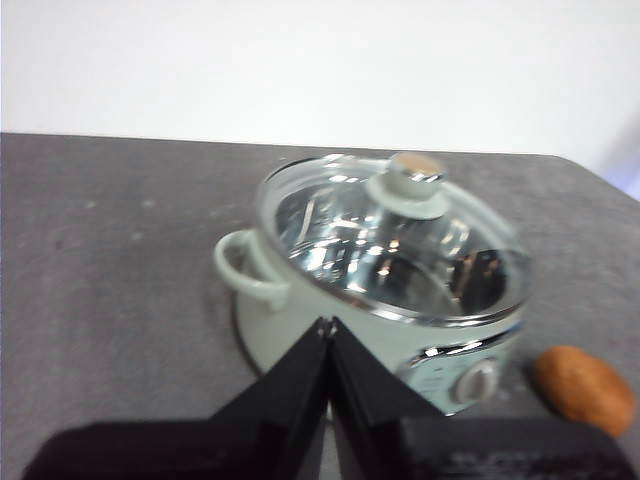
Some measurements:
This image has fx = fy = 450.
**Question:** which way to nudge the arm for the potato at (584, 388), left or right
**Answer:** right

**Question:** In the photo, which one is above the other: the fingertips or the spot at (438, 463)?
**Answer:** the fingertips

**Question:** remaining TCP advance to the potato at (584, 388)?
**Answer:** 222mm

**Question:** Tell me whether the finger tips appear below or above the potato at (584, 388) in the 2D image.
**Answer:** above

